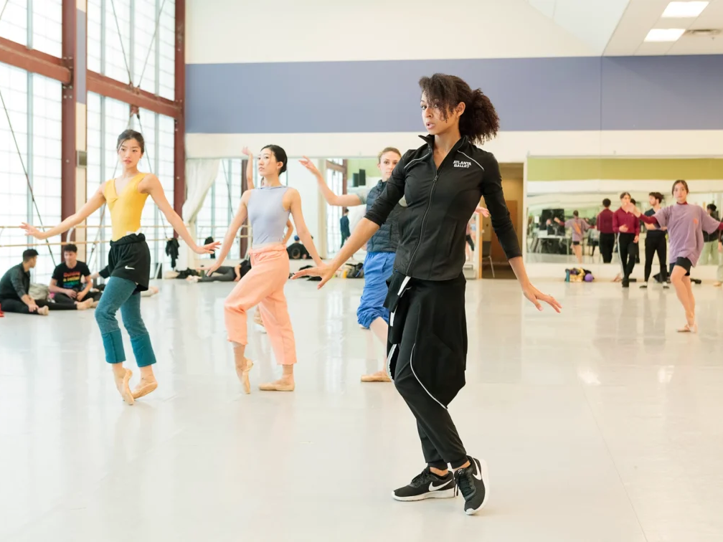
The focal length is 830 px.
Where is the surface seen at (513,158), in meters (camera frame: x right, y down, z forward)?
(3.47, -2.58, 19.06)

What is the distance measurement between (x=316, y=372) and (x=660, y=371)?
2794 mm

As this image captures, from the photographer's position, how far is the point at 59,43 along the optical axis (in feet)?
47.2

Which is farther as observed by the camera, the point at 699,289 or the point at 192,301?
the point at 699,289

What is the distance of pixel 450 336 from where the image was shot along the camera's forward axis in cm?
340

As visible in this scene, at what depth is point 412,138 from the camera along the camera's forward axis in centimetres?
1942

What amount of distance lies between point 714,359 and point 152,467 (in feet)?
17.5

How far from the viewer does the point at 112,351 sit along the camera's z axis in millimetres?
5370

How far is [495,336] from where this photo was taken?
888 cm

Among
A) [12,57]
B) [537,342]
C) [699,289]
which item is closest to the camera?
[537,342]

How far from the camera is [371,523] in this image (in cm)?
324

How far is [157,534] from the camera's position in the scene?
10.1 feet

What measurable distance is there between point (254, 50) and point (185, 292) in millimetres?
7895

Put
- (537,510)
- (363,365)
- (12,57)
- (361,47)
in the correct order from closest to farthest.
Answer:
(537,510)
(363,365)
(12,57)
(361,47)

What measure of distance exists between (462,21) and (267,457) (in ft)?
54.1

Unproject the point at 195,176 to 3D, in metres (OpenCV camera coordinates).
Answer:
(-3.99, -2.28, 20.05)

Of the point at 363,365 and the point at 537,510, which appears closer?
the point at 537,510

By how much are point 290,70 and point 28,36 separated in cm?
720

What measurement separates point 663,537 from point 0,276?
11826 mm

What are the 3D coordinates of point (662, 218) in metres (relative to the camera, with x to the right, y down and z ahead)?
(3.54, -0.62, 9.81)

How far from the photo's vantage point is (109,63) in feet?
54.0

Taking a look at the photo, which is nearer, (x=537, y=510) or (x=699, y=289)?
(x=537, y=510)

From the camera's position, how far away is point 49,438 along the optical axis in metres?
4.46
